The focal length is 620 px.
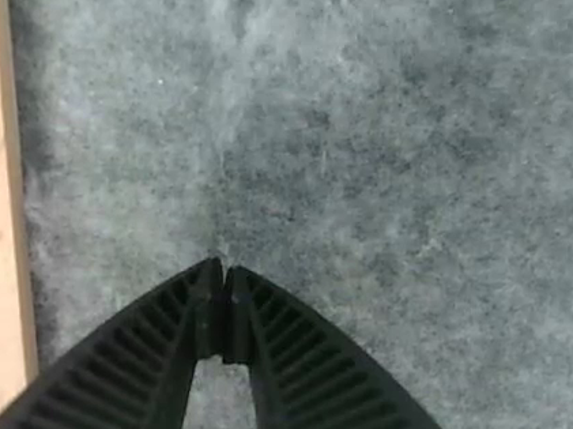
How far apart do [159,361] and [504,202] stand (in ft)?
0.268

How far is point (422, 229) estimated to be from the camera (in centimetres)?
13.6

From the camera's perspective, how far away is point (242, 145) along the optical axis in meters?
0.127

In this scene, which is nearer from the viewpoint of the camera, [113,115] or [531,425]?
[113,115]

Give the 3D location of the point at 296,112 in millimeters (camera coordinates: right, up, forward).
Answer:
(2, 21, 128)

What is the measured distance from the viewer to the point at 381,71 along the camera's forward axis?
129mm

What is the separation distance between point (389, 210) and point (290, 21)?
4.5 cm

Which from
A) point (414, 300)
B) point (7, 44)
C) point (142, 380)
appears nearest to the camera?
point (142, 380)

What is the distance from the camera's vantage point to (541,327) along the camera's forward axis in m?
0.145

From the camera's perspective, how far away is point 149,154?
0.412ft

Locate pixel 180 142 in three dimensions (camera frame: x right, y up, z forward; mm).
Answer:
(-22, 15, 126)

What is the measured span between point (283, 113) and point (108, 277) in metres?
0.050

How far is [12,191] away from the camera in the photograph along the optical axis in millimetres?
120

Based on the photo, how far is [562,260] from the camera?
14.2cm

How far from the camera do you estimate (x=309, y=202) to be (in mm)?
132

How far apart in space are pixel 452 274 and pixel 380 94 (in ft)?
0.140

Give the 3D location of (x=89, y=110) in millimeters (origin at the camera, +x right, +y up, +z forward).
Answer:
(-40, 21, 123)

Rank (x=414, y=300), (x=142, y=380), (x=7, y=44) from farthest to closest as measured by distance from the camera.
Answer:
(x=414, y=300) > (x=7, y=44) > (x=142, y=380)

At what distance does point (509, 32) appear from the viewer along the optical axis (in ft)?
0.430

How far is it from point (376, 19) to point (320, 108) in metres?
0.021

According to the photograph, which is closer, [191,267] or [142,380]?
[142,380]
